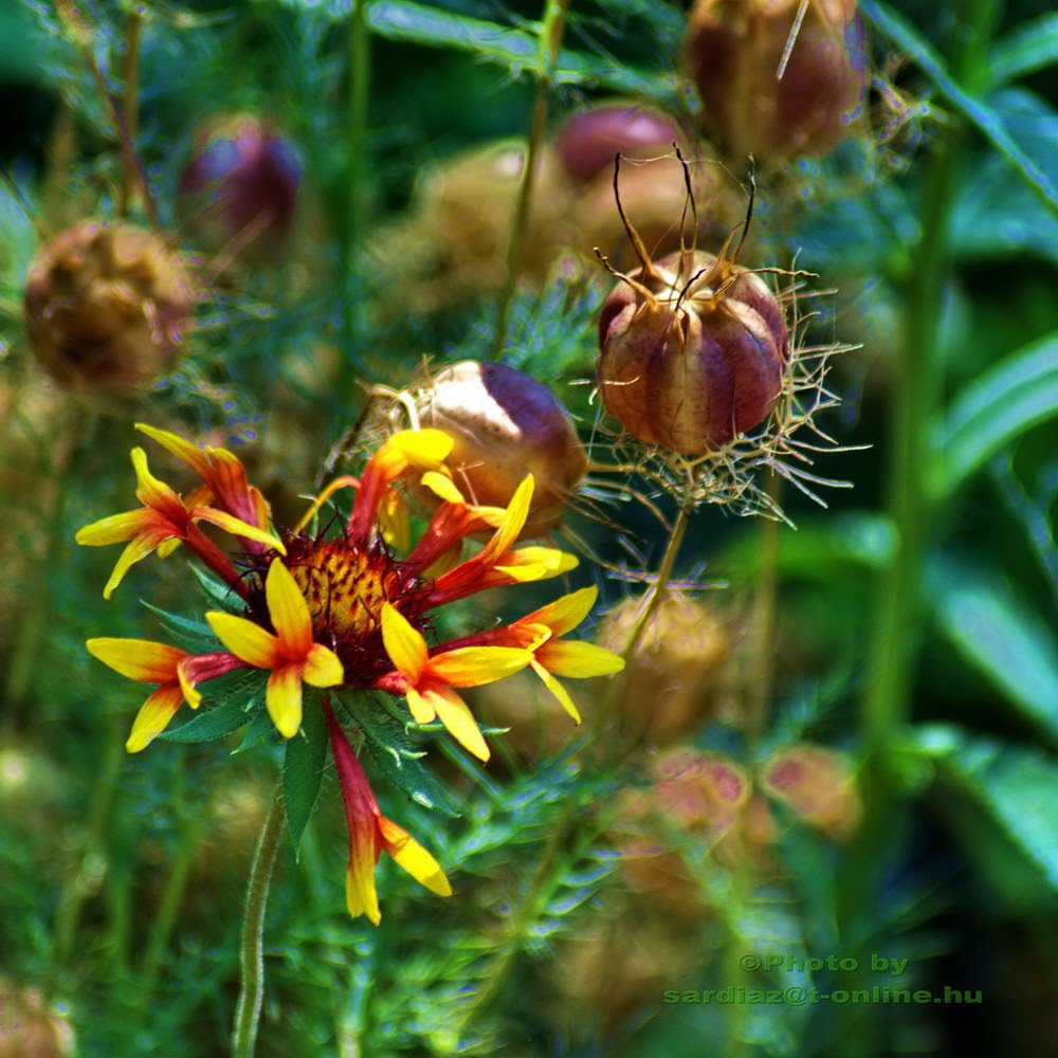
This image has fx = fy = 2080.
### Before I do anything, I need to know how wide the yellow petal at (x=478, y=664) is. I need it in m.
0.005 m.

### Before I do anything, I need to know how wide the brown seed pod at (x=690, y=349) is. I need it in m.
0.024 m.

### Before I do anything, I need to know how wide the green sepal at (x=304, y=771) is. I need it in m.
0.005 m.

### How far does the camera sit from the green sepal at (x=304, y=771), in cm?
25.9 cm.

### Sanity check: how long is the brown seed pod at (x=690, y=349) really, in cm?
3.6 cm.

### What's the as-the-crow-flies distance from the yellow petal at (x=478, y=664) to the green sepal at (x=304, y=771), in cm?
2.6 cm.

